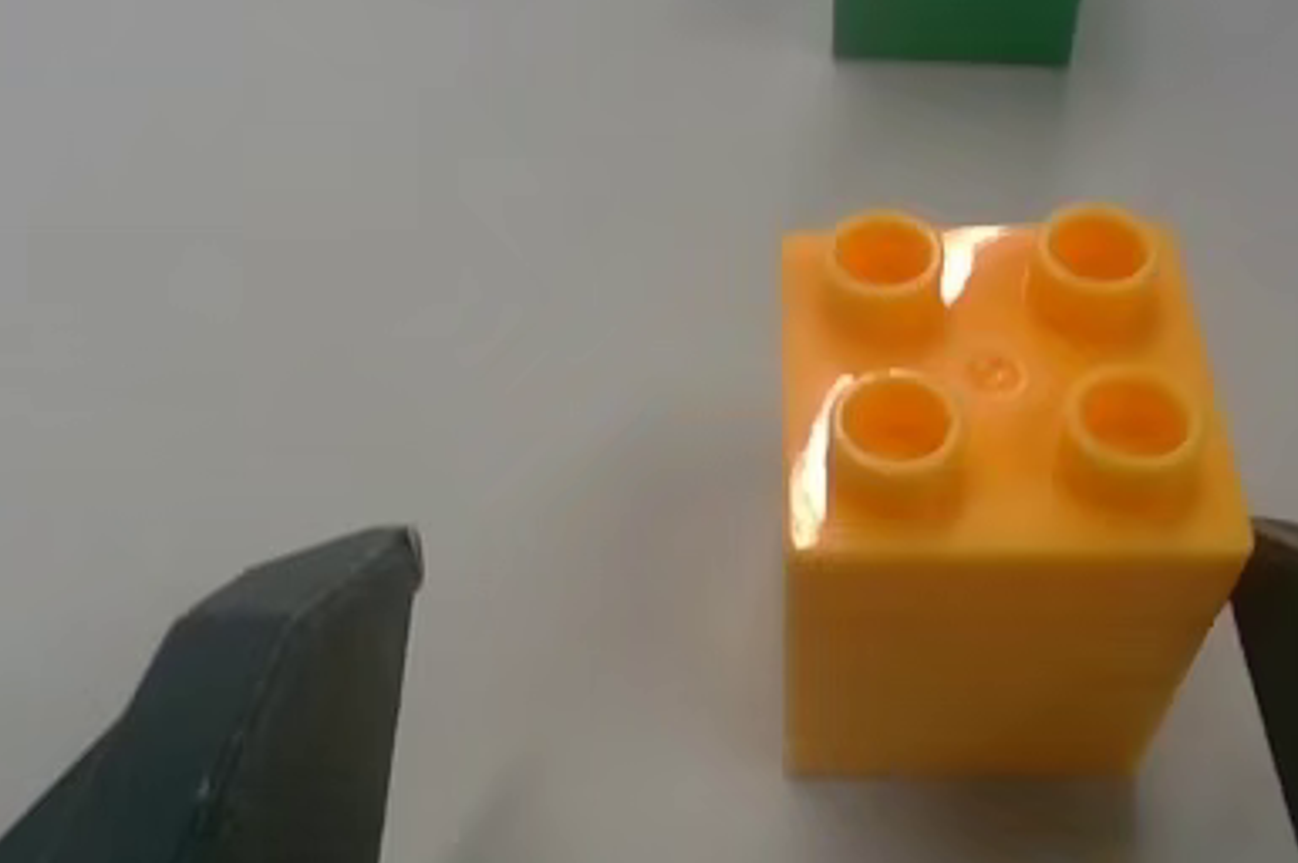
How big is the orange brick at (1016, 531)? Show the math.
Actual size ≈ 4.5 cm
Edge pixels: (1013, 231), (1019, 774)
Size in the image = √((1019 − 1013)² + (774 − 231)²) = 543 px
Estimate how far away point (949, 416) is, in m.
0.09
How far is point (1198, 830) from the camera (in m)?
0.11
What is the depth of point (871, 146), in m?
0.16
